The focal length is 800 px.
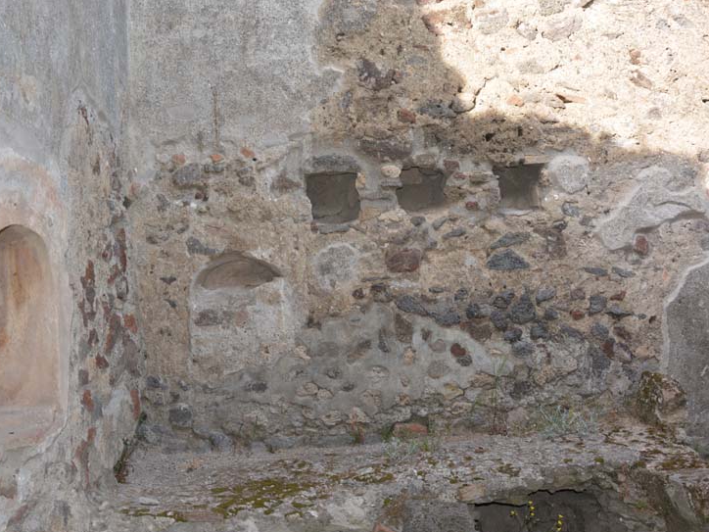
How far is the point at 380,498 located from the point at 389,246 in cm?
115

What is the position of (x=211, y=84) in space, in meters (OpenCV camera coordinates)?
(-0.67, -0.85, 3.65)

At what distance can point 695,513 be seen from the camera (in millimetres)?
3011

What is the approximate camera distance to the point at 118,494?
3.05 metres

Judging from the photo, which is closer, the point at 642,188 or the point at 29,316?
the point at 29,316

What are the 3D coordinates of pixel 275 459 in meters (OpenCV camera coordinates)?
(-0.36, 0.87, 3.59)

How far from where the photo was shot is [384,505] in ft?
10.1

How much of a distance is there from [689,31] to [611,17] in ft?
1.20

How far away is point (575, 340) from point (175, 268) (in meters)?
1.88

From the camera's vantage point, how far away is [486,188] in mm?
3727

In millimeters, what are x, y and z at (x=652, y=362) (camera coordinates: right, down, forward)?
(1368, 444, 3777)

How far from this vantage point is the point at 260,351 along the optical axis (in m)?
3.67

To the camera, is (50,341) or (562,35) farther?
(562,35)

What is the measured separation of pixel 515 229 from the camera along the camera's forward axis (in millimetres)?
3733

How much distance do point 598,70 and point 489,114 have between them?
0.54m

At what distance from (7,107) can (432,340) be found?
2.17 meters

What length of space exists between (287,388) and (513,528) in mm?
1171

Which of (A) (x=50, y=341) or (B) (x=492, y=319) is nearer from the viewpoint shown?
(A) (x=50, y=341)

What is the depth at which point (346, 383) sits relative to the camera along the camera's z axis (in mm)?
3710

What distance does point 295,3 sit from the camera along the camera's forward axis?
3.66 m

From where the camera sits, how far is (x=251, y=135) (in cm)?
366
